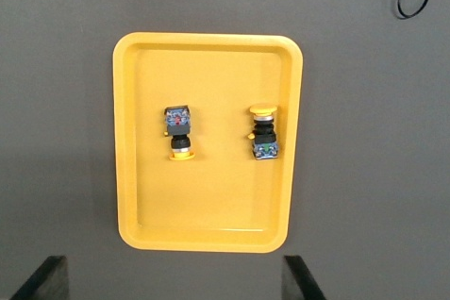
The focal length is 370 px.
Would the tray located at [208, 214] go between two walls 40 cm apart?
Yes.

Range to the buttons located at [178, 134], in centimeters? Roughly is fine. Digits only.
53

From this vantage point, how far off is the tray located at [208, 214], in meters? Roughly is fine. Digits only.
0.59

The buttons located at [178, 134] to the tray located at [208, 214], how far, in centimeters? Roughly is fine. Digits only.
15

